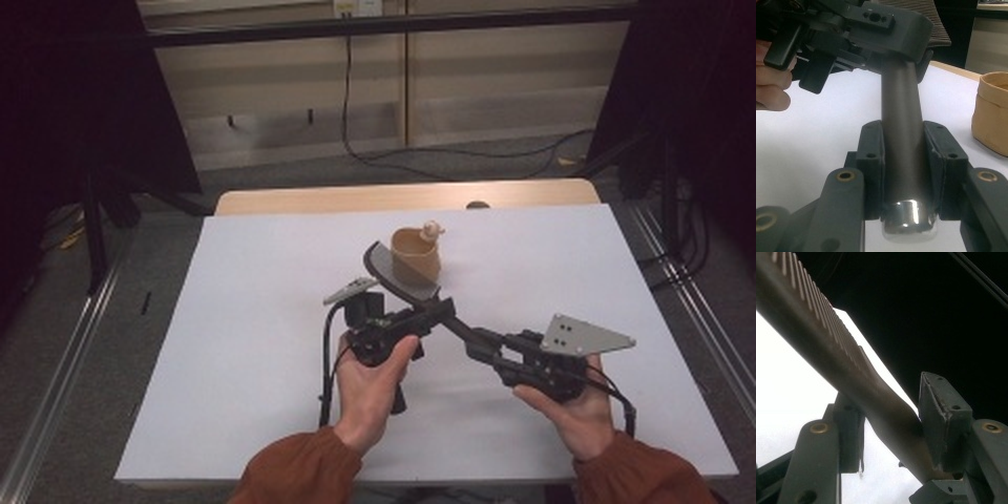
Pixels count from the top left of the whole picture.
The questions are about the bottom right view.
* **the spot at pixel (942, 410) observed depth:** 7.6 cm.
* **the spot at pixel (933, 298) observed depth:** 108.5 cm.
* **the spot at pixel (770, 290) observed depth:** 4.6 cm.
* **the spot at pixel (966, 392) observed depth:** 104.4 cm.
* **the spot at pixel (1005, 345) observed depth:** 96.5 cm.
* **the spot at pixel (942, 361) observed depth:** 108.3 cm.
